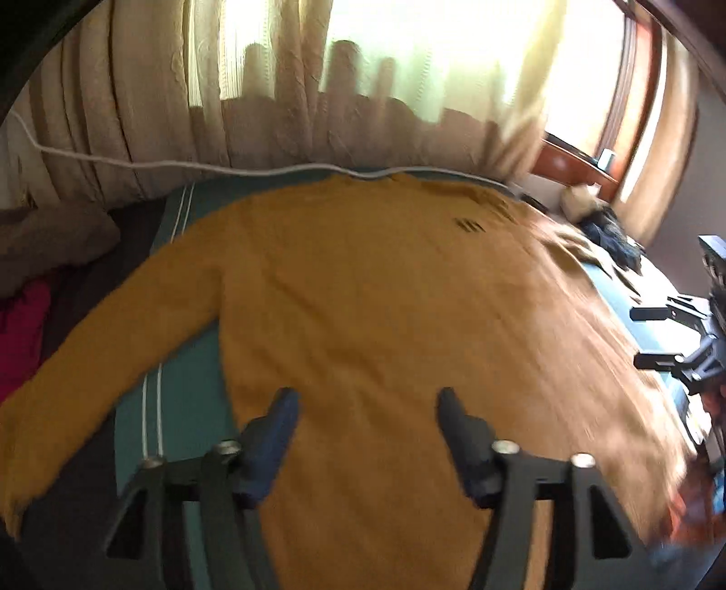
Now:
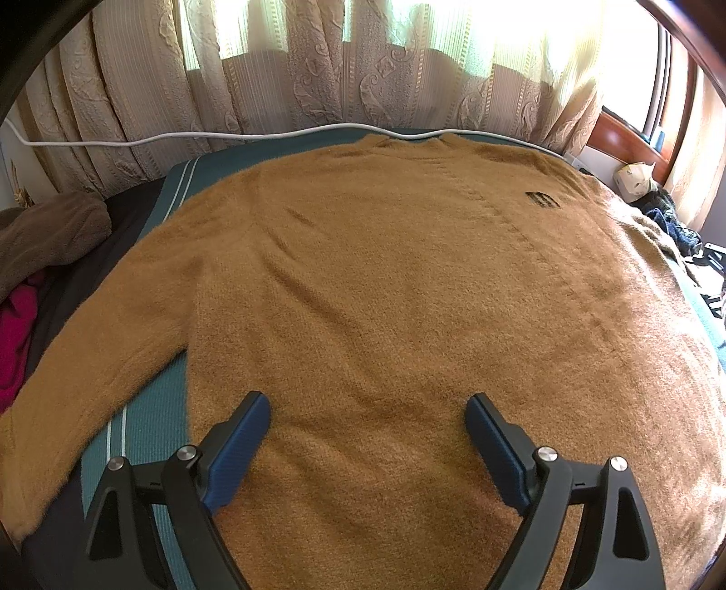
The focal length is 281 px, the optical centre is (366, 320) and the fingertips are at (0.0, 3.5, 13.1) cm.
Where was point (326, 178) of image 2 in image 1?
[305, 211]
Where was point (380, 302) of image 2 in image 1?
[355, 307]
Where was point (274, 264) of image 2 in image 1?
[274, 277]
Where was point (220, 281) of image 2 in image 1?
[233, 288]
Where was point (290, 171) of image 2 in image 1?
[274, 205]
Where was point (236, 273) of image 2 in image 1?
[245, 283]
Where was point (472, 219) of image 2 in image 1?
[415, 242]
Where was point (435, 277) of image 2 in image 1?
[392, 287]
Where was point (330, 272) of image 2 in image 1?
[316, 285]
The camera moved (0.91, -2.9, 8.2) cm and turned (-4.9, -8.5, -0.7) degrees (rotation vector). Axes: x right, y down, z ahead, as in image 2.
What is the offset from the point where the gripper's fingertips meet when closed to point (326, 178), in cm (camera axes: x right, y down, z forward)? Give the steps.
Same point in image 1: (305, 211)
Lens distortion: too large to triangulate
Depth ≈ 23.8 cm
Right of the camera ≈ -3.7 cm
Down from the camera ≈ -13.3 cm
From the fingertips = (right, down, depth) − fingertips = (-3.7, -13.3, 23.8) − (0.0, 3.5, 13.1) = (-3.7, -16.8, 10.7) cm
Would closing now pinch that exact spot? no
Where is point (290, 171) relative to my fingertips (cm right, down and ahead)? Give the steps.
Same point in image 1: (274, 205)
Lens distortion: large, but it mostly cancels out here
With the camera's turn undone = (274, 205) rotated by (4.9, 8.5, 0.7) degrees = (317, 180)
Parallax in x = 317 − 290 = 27 px
Pixels from centre = 317 − 366 = -49 px
Depth = (focal length × move right − pixels from centre × move ahead) ÷ parallax = (281 × 0.91 − (-49) × 8.2) ÷ 27 = (255.71 − (-401.8)) ÷ 27 = 657.51 ÷ 27 = 24.4 cm
Right of the camera ≈ -7.5 cm
Down from the camera ≈ -14.7 cm
From the fingertips = (right, down, depth) − fingertips = (-7.5, -14.7, 24.4) − (0.0, 3.5, 13.1) = (-7.5, -18.2, 11.3) cm
Would closing now pinch that exact spot? no
